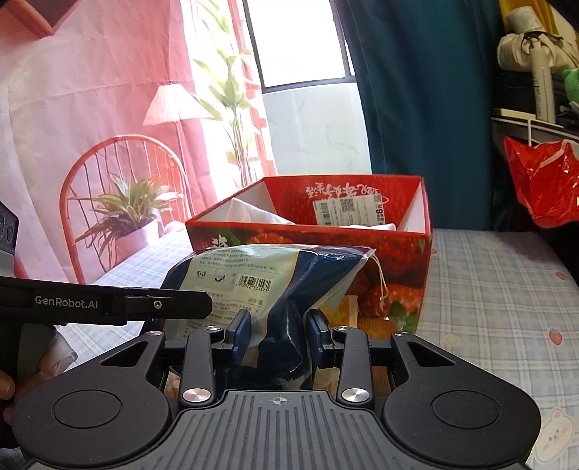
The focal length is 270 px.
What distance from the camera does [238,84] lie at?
0.905m

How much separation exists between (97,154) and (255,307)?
616 mm

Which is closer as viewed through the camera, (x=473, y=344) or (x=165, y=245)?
(x=473, y=344)

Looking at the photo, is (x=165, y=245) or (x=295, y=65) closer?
(x=165, y=245)

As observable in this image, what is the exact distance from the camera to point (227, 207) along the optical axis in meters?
0.435

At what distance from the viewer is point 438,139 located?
43.8 cm

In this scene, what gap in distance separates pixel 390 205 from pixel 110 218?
2.058ft

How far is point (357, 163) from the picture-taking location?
199.9 cm

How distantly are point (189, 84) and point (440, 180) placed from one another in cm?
77.1

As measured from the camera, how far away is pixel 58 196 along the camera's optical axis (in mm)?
445

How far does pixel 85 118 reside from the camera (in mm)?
458

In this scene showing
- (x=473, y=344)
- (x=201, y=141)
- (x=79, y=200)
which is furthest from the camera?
(x=201, y=141)

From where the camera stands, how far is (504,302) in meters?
0.273

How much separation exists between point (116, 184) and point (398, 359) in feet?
2.298

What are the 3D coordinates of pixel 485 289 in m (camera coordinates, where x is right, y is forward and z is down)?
(0.303, 0.307, 0.052)

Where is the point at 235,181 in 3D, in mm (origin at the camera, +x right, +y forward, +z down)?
(-159, 978, -268)

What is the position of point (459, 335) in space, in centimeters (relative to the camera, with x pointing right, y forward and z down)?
(21.4, 25.5, 9.7)

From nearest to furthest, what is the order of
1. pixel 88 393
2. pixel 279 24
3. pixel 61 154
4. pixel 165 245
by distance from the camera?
pixel 88 393, pixel 61 154, pixel 165 245, pixel 279 24

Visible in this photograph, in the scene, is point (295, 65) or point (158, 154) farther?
point (295, 65)

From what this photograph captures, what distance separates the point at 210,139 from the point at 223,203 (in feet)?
1.742

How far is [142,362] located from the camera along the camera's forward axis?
0.067 meters

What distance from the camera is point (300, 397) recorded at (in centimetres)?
5.7

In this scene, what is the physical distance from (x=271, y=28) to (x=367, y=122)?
1.960 meters
